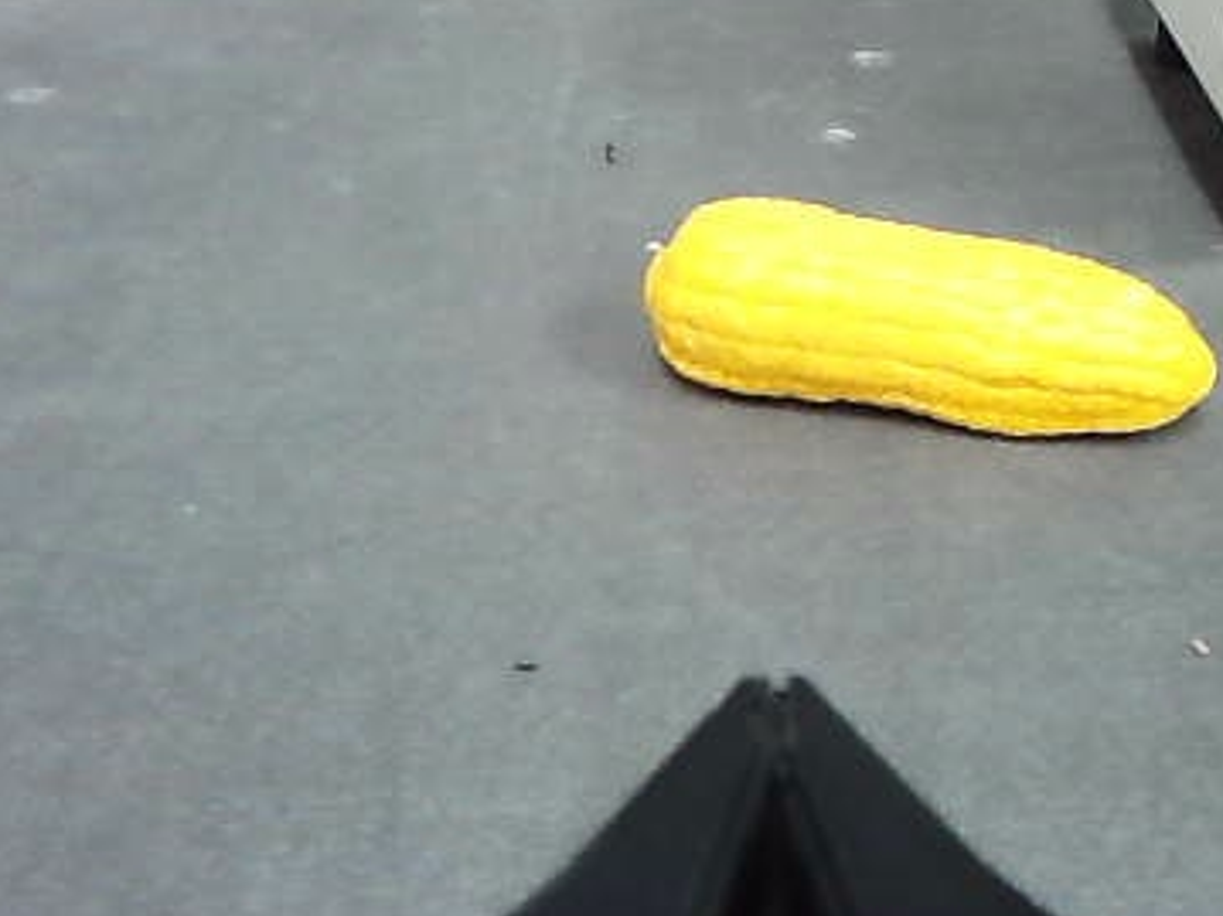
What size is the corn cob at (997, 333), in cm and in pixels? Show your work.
Physical span ≈ 13.6 cm
Opposite edges: (646, 278), (1219, 368)
Span in the image = sqrt((1219 - 646)^2 + (368 - 278)^2) = 580 px
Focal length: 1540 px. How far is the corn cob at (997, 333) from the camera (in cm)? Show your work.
Depth = focal length * physical span / span in the image = 1540 * 13.6 / 580 = 36.1 cm
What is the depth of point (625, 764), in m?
0.282
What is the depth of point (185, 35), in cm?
60.0
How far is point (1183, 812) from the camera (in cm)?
27.0
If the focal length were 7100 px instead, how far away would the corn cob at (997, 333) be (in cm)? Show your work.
Depth = focal length * physical span / span in the image = 7100 * 13.6 / 580 = 166.5 cm
